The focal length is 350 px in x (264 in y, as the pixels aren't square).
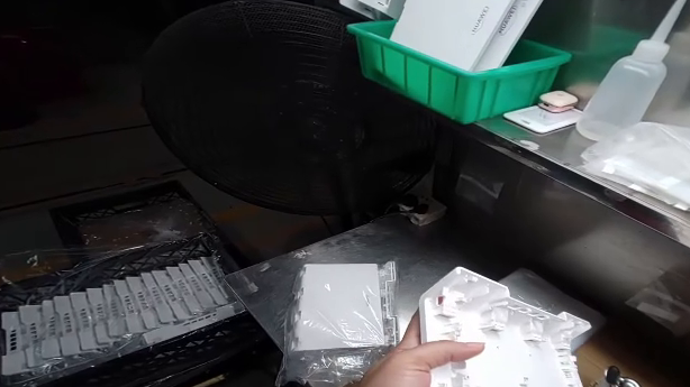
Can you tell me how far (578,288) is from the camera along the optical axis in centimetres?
59.8

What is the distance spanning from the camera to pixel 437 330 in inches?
8.69

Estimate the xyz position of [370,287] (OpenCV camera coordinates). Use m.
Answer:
(0.037, 0.222, 0.631)

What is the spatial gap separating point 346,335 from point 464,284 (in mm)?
355

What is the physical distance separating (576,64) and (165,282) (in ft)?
3.695

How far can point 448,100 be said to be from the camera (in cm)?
45.8

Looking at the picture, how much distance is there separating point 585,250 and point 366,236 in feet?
1.634

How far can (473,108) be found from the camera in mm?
451

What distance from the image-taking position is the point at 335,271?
2.203 ft

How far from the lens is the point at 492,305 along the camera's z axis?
260 mm

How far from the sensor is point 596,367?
45.5cm

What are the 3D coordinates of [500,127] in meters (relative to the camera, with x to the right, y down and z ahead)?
(0.198, -0.114, 0.470)

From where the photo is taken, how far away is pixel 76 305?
105.9 centimetres

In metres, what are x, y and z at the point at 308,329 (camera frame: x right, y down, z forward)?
(-0.067, 0.280, 0.546)

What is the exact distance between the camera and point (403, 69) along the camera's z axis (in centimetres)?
51.4
